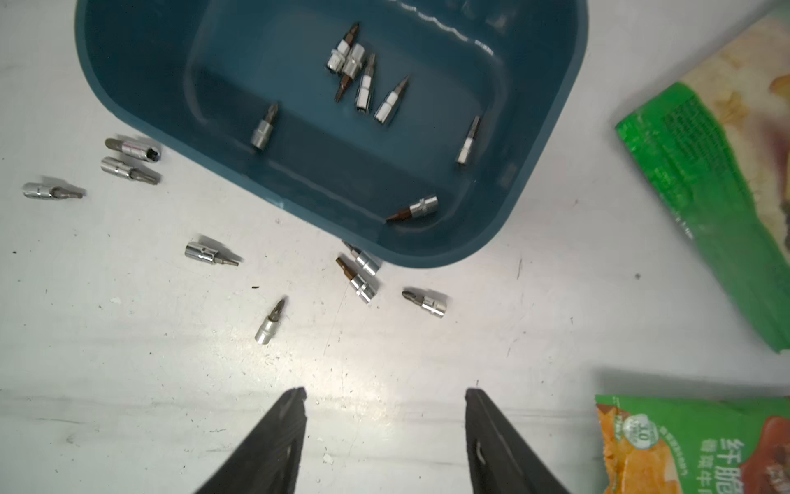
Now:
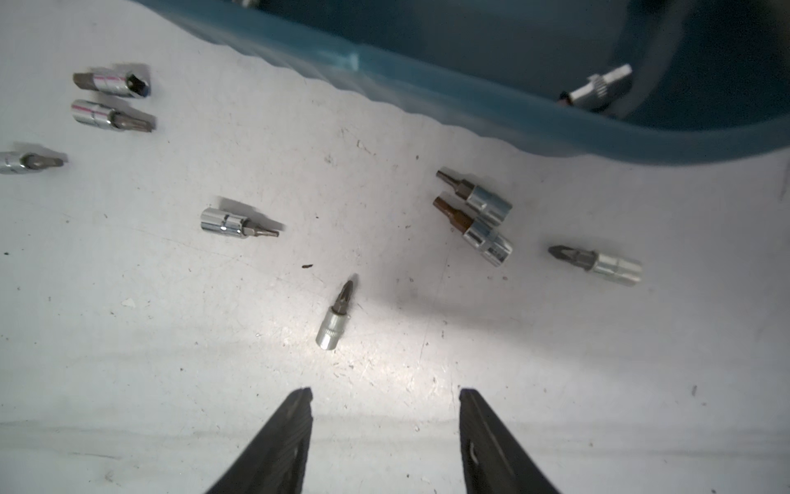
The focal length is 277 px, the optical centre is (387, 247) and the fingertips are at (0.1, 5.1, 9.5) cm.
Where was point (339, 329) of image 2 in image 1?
[271, 331]
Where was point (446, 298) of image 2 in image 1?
[342, 316]
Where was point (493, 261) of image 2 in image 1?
[365, 299]
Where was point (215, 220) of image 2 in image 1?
[195, 250]
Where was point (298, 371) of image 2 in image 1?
[239, 359]
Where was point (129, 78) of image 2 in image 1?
[148, 150]
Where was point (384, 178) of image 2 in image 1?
[311, 238]
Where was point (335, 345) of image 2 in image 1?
[268, 342]
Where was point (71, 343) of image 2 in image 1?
[58, 328]
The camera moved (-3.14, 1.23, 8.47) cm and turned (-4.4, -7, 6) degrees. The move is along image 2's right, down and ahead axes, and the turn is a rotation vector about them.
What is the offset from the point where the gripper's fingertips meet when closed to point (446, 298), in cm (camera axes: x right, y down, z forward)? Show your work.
Match in image 1: (342, 316)
Lens distortion: small
With the camera's turn undone = (342, 316) rotated by (4.4, 7, -6) degrees = (383, 296)
Shift in x = 383 - 446 = -63 px
Pixels from centre = 383 - 387 = -4 px
Depth = (focal length * move right - pixels from centre * move ahead) / shift = (277 * (-3.14) - (-4) * 8.47) / (-63) = (-869.78 - (-33.88)) / (-63) = -835.9 / (-63) = 13.3 cm
Right of the camera: about 2.8 cm
Down from the camera: about 2.3 cm
Offset = (right, down, depth) - fingertips = (2.8, 2.3, 13.3) - (0.1, 5.1, 9.5) = (2.7, -2.8, 3.8) cm
Would closing now pinch that exact spot? no
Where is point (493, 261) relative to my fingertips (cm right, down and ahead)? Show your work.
Match in image 1: (365, 299)
Lens distortion: small
With the camera's turn undone = (365, 299) rotated by (4.4, 7, -6) degrees = (403, 277)
Shift in x = 403 - 493 = -90 px
Pixels from centre = 403 - 387 = 16 px
Depth = (focal length * move right - pixels from centre * move ahead) / shift = (277 * (-3.14) - 16 * 8.47) / (-90) = (-869.78 - 135.52) / (-90) = -1005.3 / (-90) = 11.2 cm
Right of the camera = (x - centre x) * depth / focal length = (493 - 387) * 11.2 / 277 = 4.3 cm
Down from the camera = (y - centre y) * depth / focal length = (261 - 247) * 11.2 / 277 = 0.6 cm
Offset = (right, down, depth) - fingertips = (4.3, 0.6, 11.2) - (0.1, 5.1, 9.5) = (4.2, -4.5, 1.7) cm
Would closing now pinch that exact spot? no
